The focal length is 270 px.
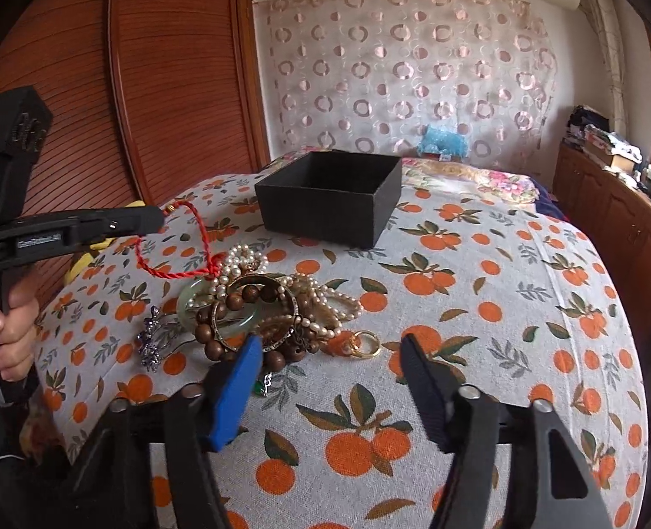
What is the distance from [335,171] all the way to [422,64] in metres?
1.860

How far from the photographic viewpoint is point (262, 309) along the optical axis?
192 mm

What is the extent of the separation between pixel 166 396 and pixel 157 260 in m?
0.191

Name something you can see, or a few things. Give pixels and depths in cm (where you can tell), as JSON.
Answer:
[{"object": "red cord", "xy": [176, 257]}, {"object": "gold ring", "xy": [365, 344]}, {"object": "orange-print cover", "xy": [506, 305], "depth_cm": 17.8}, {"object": "purple hairpin", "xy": [152, 344], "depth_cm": 16.5}]

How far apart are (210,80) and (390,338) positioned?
1290 millimetres

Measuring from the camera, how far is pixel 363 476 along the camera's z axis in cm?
10.3

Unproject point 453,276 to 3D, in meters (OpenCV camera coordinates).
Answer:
(0.110, 0.010, 0.211)

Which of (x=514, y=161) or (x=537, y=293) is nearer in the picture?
(x=537, y=293)

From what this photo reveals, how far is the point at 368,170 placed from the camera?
1.062ft

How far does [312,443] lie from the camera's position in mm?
121

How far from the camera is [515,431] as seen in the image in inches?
2.10

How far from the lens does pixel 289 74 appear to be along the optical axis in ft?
5.937

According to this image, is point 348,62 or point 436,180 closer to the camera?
point 436,180

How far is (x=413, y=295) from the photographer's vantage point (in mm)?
199

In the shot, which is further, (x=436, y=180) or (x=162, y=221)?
(x=436, y=180)

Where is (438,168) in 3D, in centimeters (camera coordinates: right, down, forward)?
(56.5, -48.6, 120.6)

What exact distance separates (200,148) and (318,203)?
1.041 m

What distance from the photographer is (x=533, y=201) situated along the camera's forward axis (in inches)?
36.67
